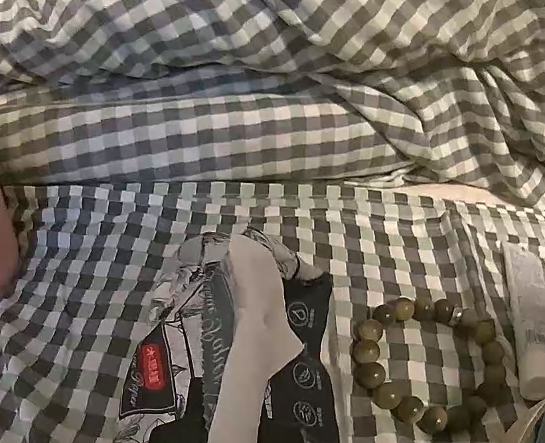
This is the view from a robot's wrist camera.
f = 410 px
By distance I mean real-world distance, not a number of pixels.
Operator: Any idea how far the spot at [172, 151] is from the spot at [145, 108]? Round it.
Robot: 3 cm
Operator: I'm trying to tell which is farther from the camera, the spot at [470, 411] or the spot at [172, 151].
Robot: the spot at [172, 151]
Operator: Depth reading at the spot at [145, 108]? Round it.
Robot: 24 cm
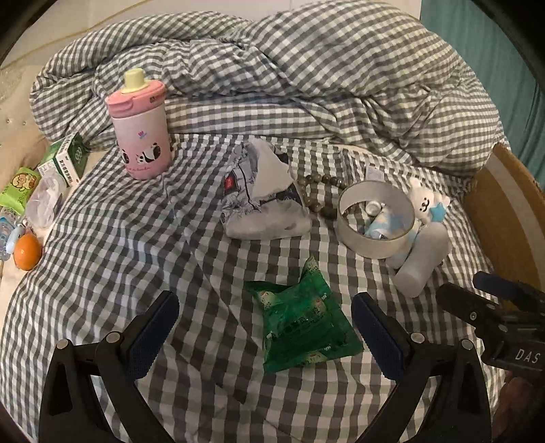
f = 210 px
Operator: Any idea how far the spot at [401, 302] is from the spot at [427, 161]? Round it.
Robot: 30 cm
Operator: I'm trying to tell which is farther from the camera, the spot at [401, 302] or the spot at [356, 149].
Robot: the spot at [356, 149]
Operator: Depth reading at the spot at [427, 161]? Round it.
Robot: 29 cm
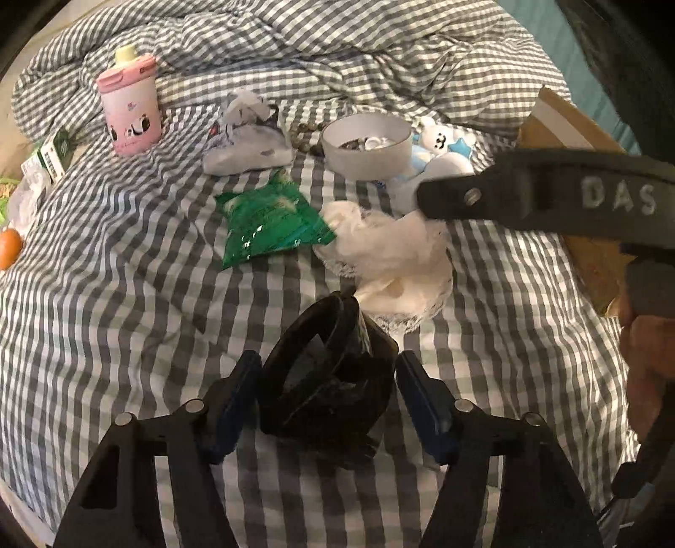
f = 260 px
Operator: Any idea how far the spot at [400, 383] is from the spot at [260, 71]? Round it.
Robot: 42 cm
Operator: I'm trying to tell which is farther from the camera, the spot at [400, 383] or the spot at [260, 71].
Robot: the spot at [260, 71]
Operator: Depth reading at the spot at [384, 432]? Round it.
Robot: 11 cm
